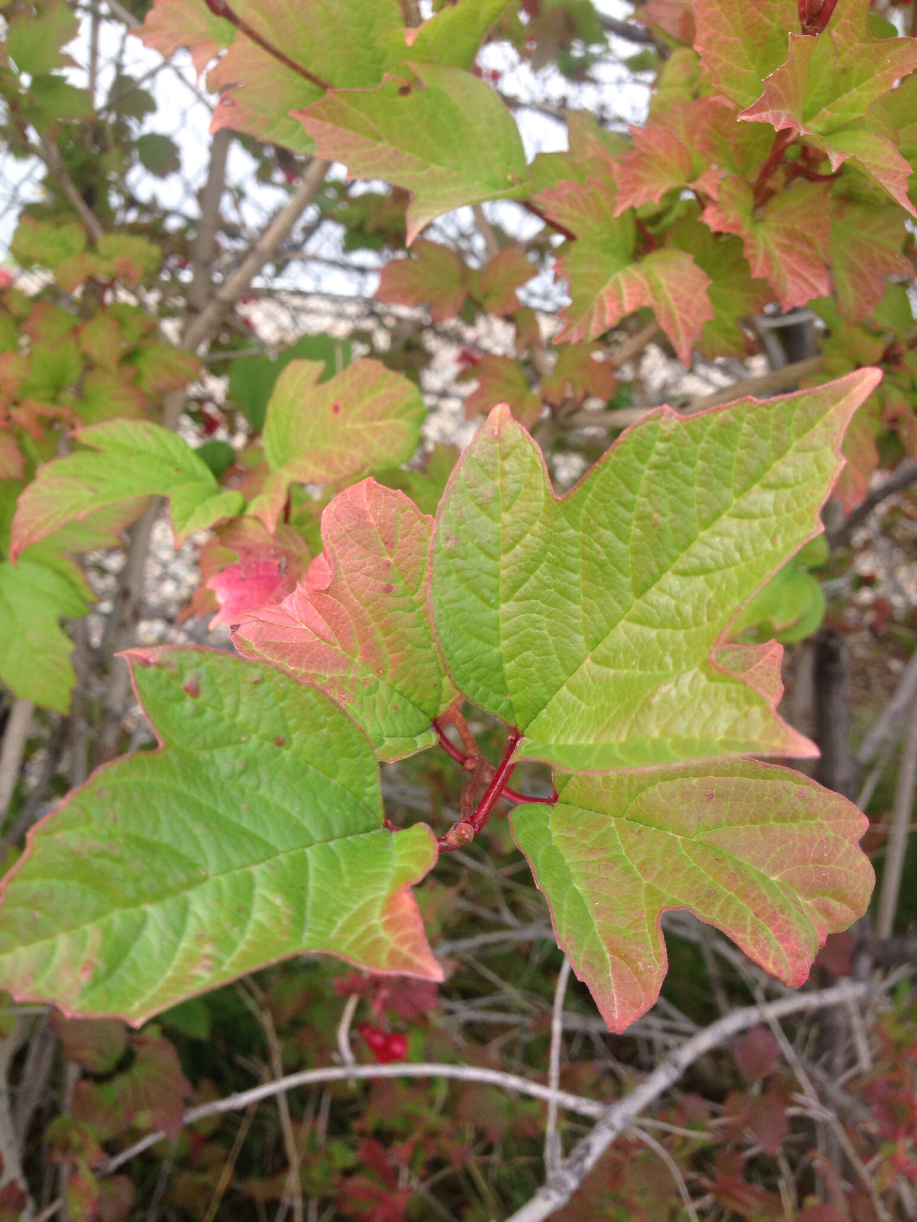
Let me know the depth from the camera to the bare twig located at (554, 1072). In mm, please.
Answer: about 290 millimetres
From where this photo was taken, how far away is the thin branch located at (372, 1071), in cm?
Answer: about 31.0 centimetres
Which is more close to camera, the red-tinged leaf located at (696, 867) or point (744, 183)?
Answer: the red-tinged leaf located at (696, 867)
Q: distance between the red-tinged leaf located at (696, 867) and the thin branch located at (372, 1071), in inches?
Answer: about 7.2 inches
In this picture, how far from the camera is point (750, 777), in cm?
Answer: about 17.2 centimetres
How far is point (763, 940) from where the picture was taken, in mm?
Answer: about 165 millimetres
